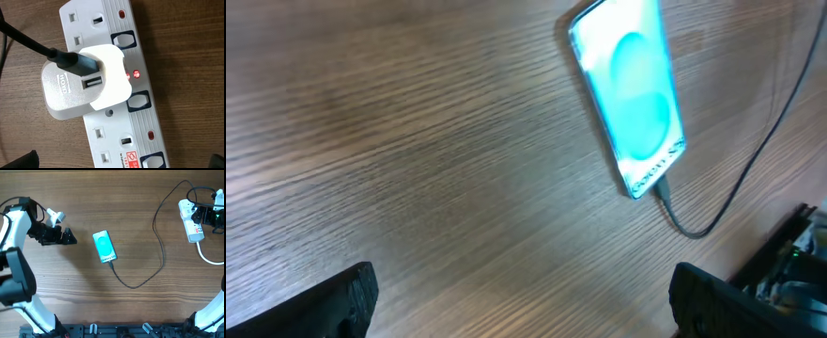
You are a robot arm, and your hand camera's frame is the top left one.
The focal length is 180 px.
Operator: Should you shift left or right to be lined up with the red light at 136,73? Reply in plain English.
Robot: Hmm, right.
Operator: Along the approach direction, how far is the white adapter at 84,82 past the fingertips, in centimeters? Reply in plain English.
Robot: 5cm from the fingertips.
Operator: For alignment with the white adapter at 84,82, what lateral step should the arm take, in centimeters? Reply in plain English.
Robot: 3cm left or so.
Operator: Along the gripper's forward direction, how far do the fingertips have left to the red light at 136,73, in centimeters? Reply in plain English.
Robot: It's 8cm.
Operator: What is the depth gap between the gripper fingertips and the strip at 114,136, along the approach direction only, in centimeters? Reply in plain English.
Robot: 5cm along the approach axis.
Operator: Sighting down the gripper, is the strip at 114,136 within 5cm of that line?
Robot: yes
